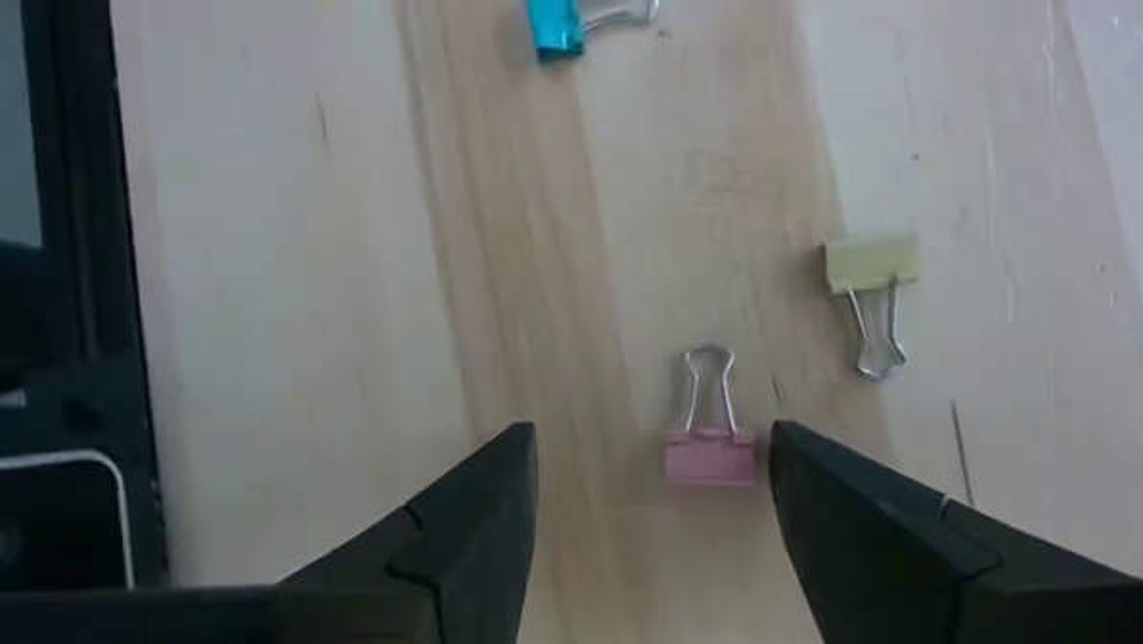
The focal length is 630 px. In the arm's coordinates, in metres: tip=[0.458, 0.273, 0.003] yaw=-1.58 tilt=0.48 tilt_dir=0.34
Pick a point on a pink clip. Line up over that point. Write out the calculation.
Pink clip: pixel (709, 453)
Where the gripper would land: (669, 451)
Offset right in the picture ≈ 0.007 m
Offset up in the picture ≈ 0.000 m
Picture right, in the arm's axes = (cos(yaw), sin(yaw)) = (cos(-1.58), sin(-1.58)) = (-0.009, -1.000)
Picture up, in the arm's axes = (-sin(yaw), cos(yaw)) = (1.000, -0.009)
Move = offset right × picture right + offset up × picture up = 0.007 × (-0.009, -1.000) + 0.000 × (1.000, -0.009) = (0.000, -0.007) m
Target = tip + move = (0.458, 0.273) + (0.000, -0.007) = (0.458, 0.266) m
Distance to move = √(0.000² + (-0.007)²) = 0.007 m
Lined up to begin with (within 0.02 m)? 0.007 < 0.02, so yes
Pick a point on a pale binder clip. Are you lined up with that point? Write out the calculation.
Pale binder clip: pixel (870, 267)
Where the gripper would land: (669, 451)
Offset right in the picture ≈ 0.036 m
Offset up in the picture ≈ 0.032 m
Picture right, in the arm's axes = (cos(yaw), sin(yaw)) = (cos(-1.58), sin(-1.58)) = (-0.009, -1.000)
Picture up, in the arm's axes = (-sin(yaw), cos(yaw)) = (1.000, -0.009)
Move = offset right × picture right + offset up × picture up = 0.036 × (-0.009, -1.000) + 0.032 × (1.000, -0.009) = (0.032, -0.036) m
Target = tip + move = (0.458, 0.273) + (0.032, -0.036) = (0.490, 0.237) m
Distance to move = √(0.032² + (-0.036)²) = 0.048 m
Lined up (within 0.02 m)? 0.048 ≥ 0.02, so no
